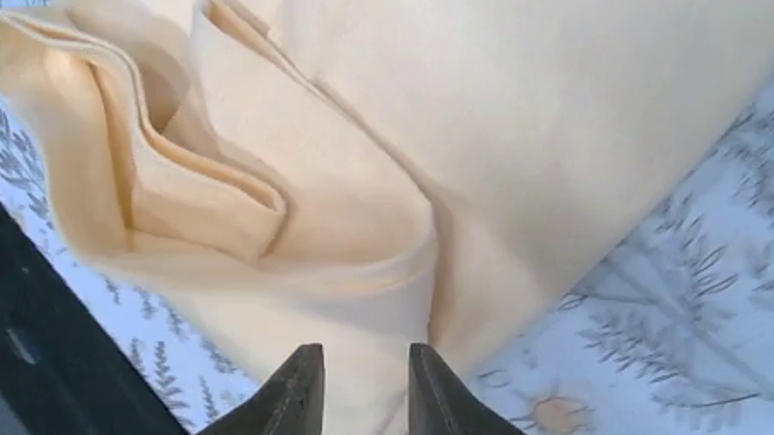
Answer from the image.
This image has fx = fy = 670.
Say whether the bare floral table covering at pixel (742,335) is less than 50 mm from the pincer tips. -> no
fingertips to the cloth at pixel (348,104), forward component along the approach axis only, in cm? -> 10.4
